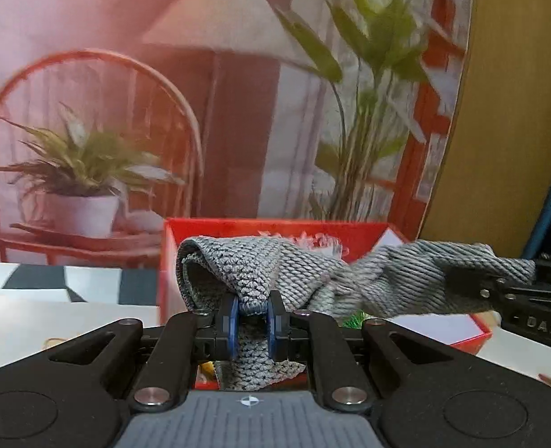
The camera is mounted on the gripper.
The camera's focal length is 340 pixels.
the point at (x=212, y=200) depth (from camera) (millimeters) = 562
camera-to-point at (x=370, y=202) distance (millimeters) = 635
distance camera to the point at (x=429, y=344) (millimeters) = 83
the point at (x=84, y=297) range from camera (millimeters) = 384
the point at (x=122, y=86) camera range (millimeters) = 430
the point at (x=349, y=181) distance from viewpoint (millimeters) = 604
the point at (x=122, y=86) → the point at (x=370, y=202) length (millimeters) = 487
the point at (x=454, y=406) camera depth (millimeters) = 52
